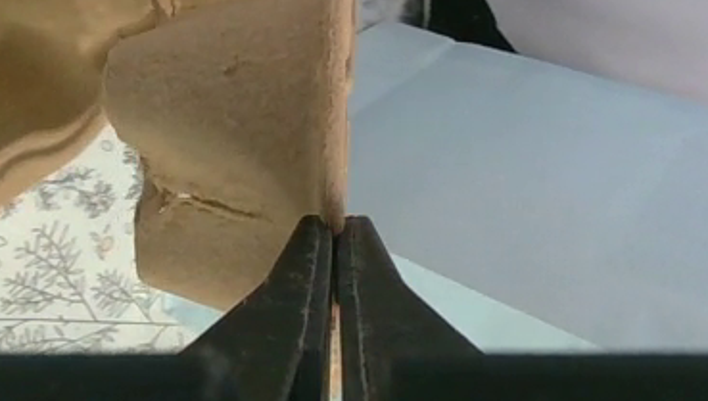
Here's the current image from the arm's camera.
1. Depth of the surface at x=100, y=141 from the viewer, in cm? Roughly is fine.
Roughly 37 centimeters from the viewpoint.
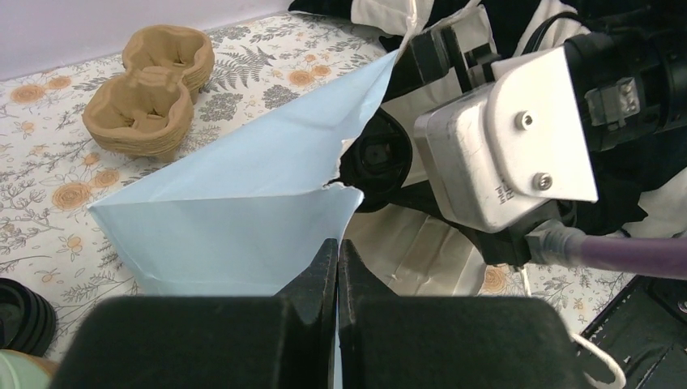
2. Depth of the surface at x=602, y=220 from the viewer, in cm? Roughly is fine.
Roughly 44 centimeters from the viewpoint.
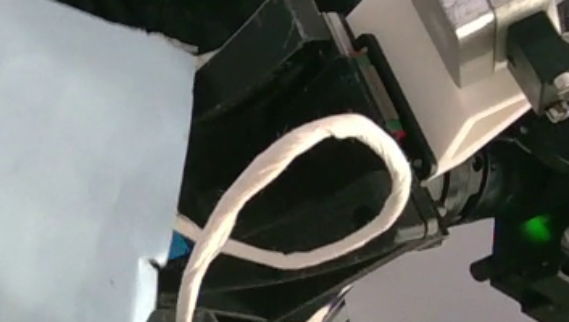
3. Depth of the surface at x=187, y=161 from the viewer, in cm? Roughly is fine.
Roughly 23 centimeters from the viewpoint.
